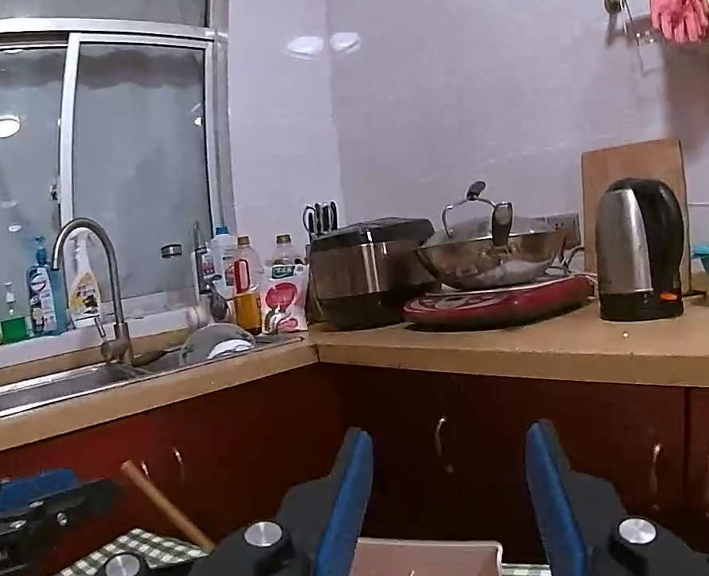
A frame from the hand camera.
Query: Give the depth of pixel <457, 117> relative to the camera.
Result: 1.36 m
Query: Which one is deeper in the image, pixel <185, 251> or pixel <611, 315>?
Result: pixel <185, 251>
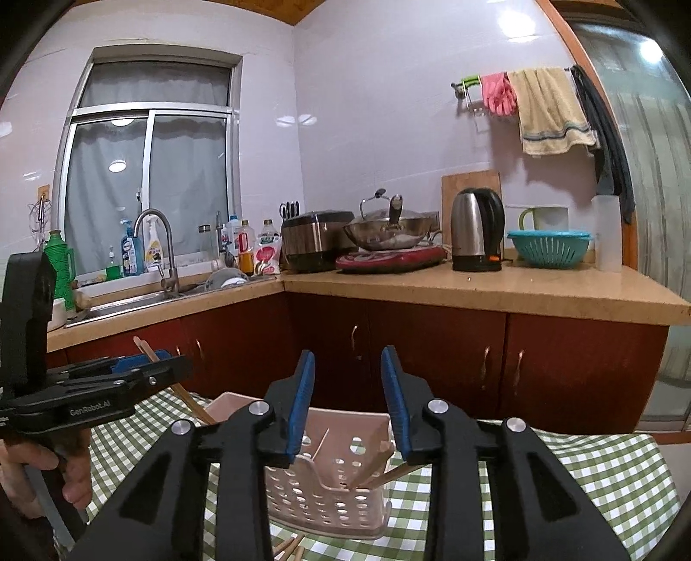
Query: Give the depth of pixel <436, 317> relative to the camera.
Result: 0.54 m
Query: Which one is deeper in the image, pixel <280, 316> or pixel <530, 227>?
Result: pixel <280, 316>
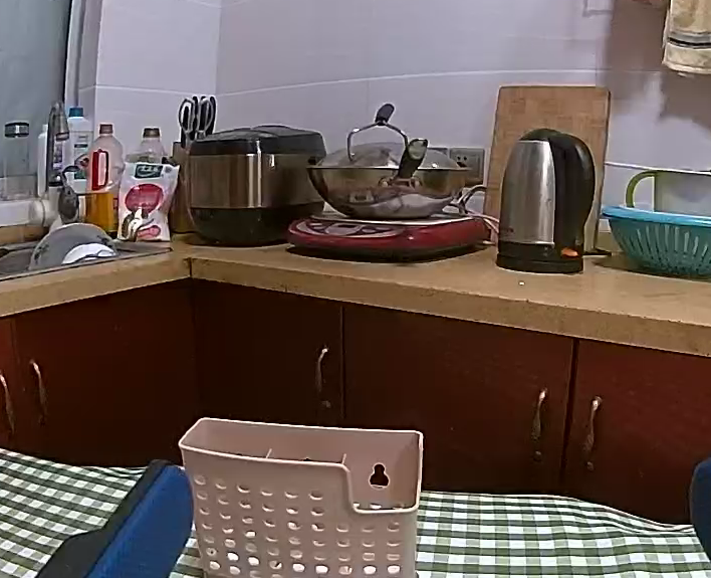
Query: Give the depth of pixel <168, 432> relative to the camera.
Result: 1.13 m
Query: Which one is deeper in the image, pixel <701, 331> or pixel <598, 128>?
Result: pixel <598, 128>
